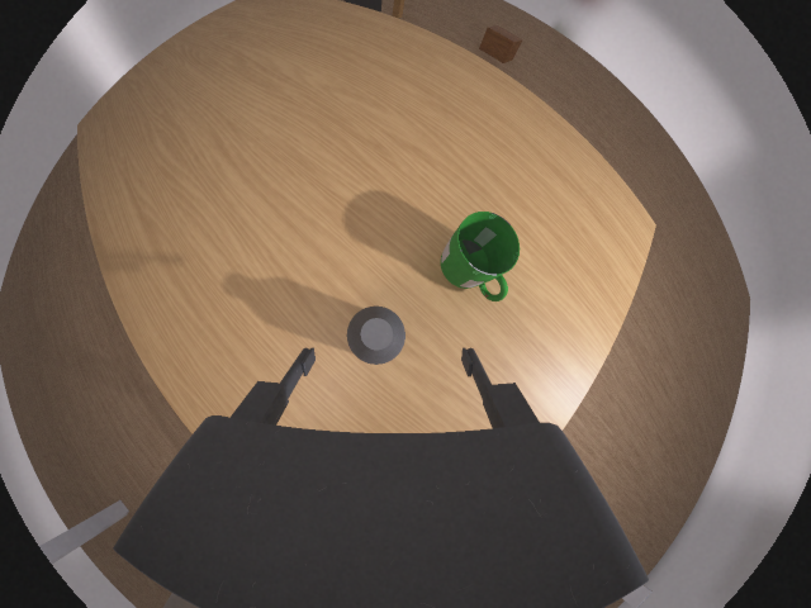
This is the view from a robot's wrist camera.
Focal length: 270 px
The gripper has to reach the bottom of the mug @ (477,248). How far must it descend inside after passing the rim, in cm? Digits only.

9.2

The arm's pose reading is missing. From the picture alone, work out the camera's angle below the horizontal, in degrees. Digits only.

79

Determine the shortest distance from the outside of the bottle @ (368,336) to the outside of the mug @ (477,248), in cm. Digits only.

10.1

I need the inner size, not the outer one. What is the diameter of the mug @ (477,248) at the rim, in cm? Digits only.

8.2

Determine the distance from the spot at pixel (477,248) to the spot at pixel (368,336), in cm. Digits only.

24.8

